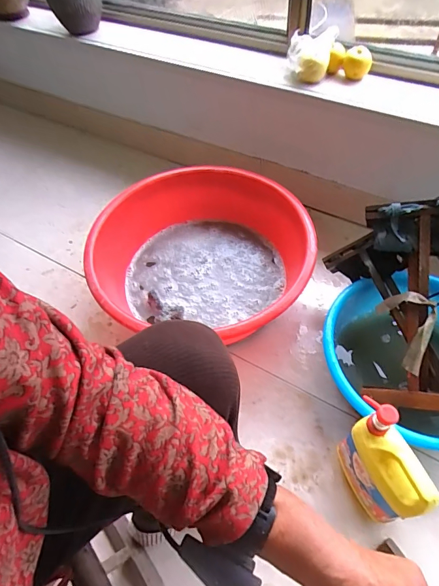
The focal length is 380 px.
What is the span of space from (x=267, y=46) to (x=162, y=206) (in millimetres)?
507

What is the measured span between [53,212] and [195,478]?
1250 mm

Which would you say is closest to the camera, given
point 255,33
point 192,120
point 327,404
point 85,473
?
point 85,473

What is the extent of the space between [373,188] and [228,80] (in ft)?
1.614

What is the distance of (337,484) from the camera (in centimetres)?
73.7

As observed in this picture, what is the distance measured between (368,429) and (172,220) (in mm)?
773

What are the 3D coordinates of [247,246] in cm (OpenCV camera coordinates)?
(8.0, -13.3, 108.7)

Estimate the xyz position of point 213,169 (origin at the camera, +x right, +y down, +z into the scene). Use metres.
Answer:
(-0.015, -0.344, 1.048)

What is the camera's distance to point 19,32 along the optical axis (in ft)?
3.801

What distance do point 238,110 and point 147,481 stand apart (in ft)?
3.570

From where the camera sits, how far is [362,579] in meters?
0.287

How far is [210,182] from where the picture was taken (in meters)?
1.069

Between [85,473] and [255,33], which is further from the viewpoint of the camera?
[255,33]

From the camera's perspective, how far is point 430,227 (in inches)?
29.05

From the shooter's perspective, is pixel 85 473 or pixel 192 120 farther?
pixel 192 120

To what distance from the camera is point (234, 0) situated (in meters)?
1.877

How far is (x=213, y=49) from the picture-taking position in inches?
42.50

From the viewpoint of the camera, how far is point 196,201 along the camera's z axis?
1.108 meters

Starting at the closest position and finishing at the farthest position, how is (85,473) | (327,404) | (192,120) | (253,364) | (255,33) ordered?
(85,473) → (327,404) → (253,364) → (255,33) → (192,120)

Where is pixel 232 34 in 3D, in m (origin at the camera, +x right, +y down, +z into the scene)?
(0.037, -0.708, 1.033)

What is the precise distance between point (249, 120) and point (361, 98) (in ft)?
1.125

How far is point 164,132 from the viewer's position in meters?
1.325

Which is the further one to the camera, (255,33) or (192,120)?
(192,120)
